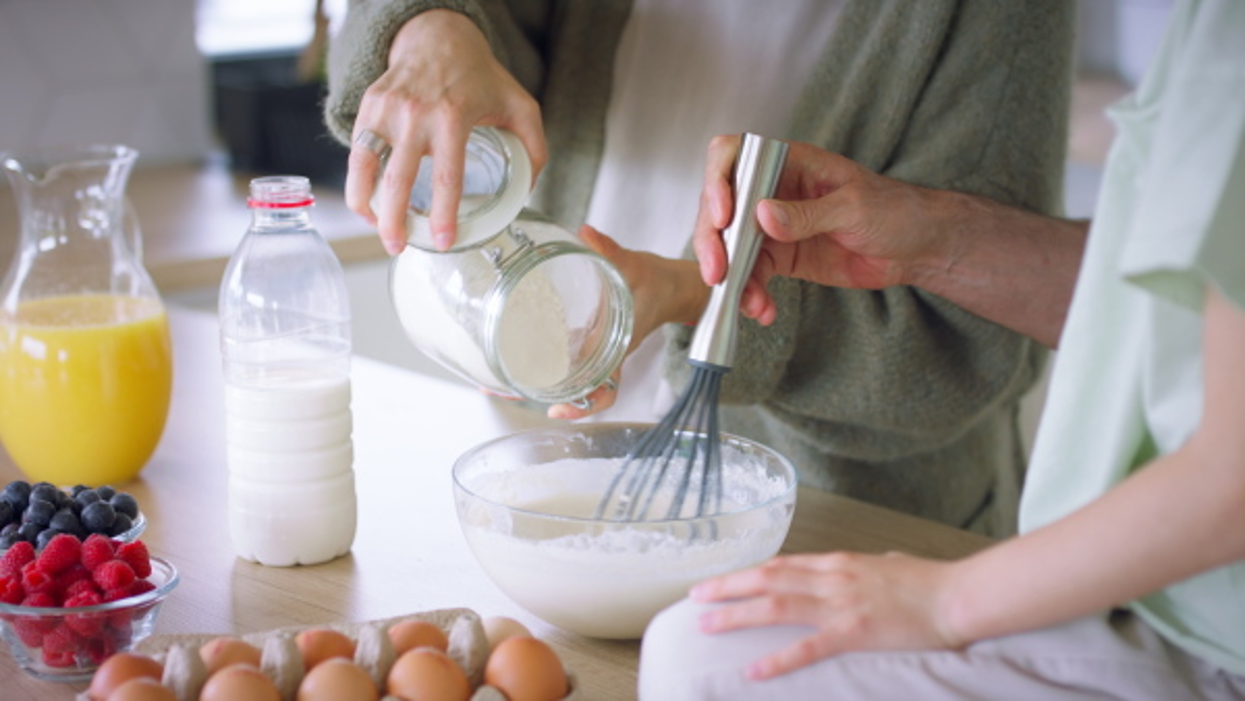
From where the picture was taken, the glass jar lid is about 5 feet away.
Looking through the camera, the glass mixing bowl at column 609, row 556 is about 4 feet away.
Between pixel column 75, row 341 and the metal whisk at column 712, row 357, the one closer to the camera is the metal whisk at column 712, row 357.
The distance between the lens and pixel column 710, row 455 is 5 feet.
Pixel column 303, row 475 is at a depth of 5 feet.
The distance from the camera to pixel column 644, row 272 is 5 feet.
